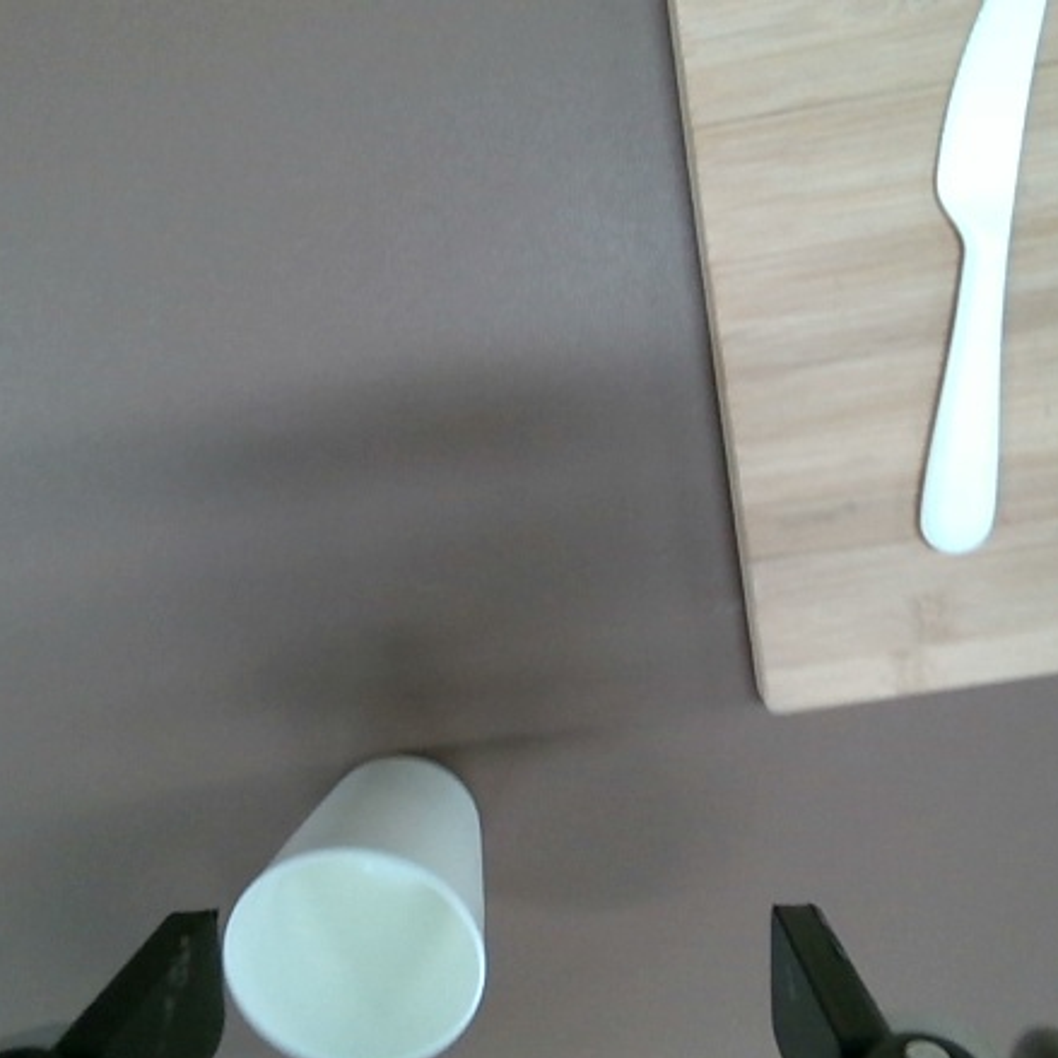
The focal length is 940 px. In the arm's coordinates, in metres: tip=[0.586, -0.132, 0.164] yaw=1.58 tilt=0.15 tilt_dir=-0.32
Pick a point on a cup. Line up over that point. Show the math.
Cup: at (355, 950)
Spot straight below the gripper: (544, 631)
Gap right in the picture ≈ -0.063 m
Gap up in the picture ≈ -0.102 m
Picture right, in the arm's axes = (cos(yaw), sin(yaw)) = (cos(1.58), sin(1.58)) = (-0.009, 1.000)
Picture up, in the arm's axes = (-sin(yaw), cos(yaw)) = (-1.000, -0.009)
Move = gap right × picture right + gap up × picture up = -0.063 × (-0.009, 1.000) + (-0.102) × (-1.000, -0.009) = (0.103, -0.062) m
New position = tip + move = (0.586, -0.132) + (0.103, -0.062) = (0.689, -0.194) m
Length of the move = √(0.103² + (-0.062)²) = 0.120 m
Lined up already (within 0.02 m)? 0.120 ≥ 0.02, so no
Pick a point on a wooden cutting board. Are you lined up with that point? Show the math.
Wooden cutting board: at (818, 97)
Spot straight below the gripper: (544, 631)
Gap right in the picture ≈ 0.082 m
Gap up in the picture ≈ 0.165 m
Picture right, in the arm's axes = (cos(yaw), sin(yaw)) = (cos(1.58), sin(1.58)) = (-0.009, 1.000)
Picture up, in the arm's axes = (-sin(yaw), cos(yaw)) = (-1.000, -0.009)
Move = gap right × picture right + gap up × picture up = 0.082 × (-0.009, 1.000) + 0.165 × (-1.000, -0.009) = (-0.166, 0.081) m
New position = tip + move = (0.586, -0.132) + (-0.166, 0.081) = (0.420, -0.051) m
Length of the move = √((-0.166)² + 0.081²) = 0.185 m
Lined up (within 0.02 m)? 0.185 ≥ 0.02, so no
